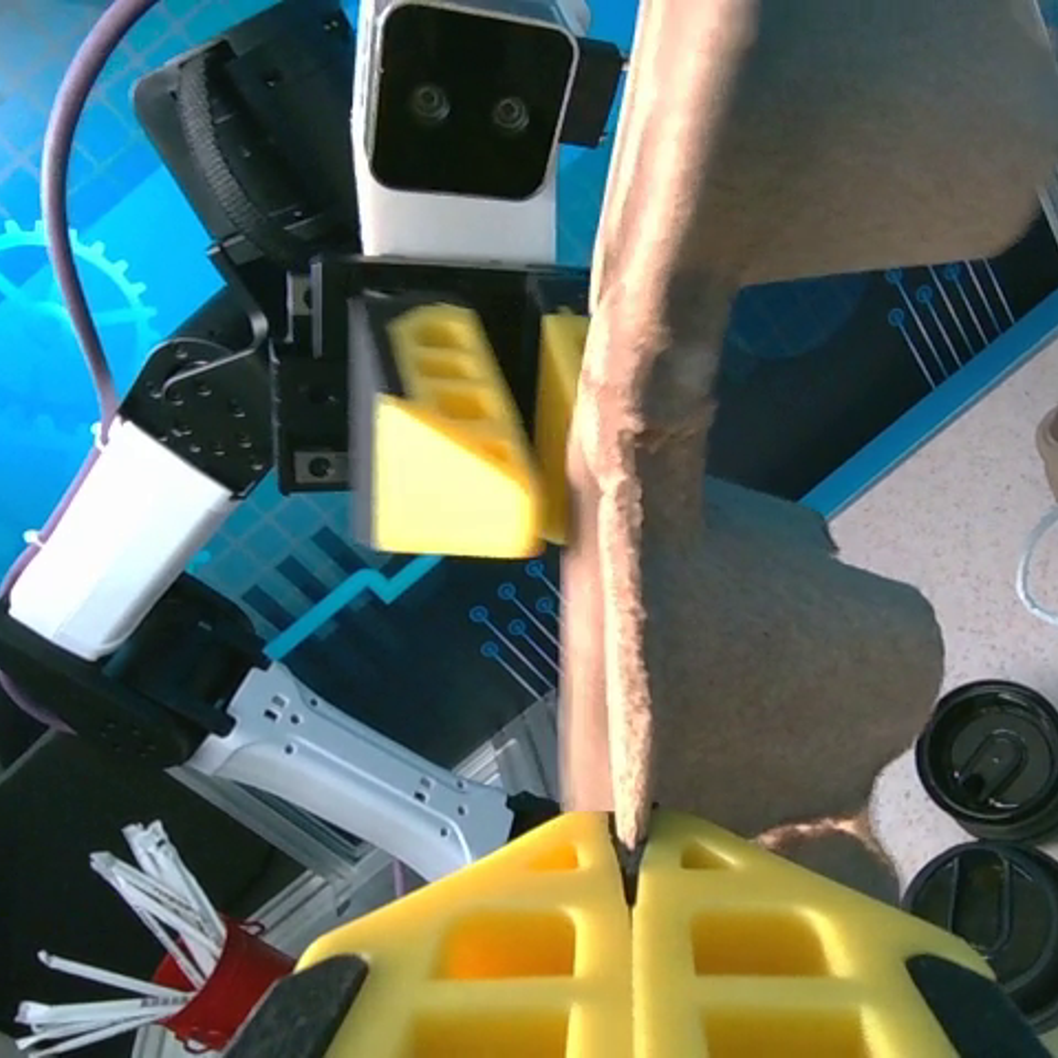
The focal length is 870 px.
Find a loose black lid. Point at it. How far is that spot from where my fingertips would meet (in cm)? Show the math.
Where the fingertips would meet: at (633, 858), depth ≈ 9.3 cm
Loose black lid: at (1003, 761), depth ≈ 51.9 cm
Ahead = object depth - fingertip depth = 51.9 - 9.3 = 42.6 cm
Right of the fingertips ≈ 23.1 cm
Down from the fingertips ≈ 10.1 cm
Distance = √(ahead² + right² + down²) = √(42.6² + 23.1² + 10.1²) = 49.5 cm
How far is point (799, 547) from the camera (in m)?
0.11
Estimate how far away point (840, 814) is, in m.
0.12
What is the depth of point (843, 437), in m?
0.92
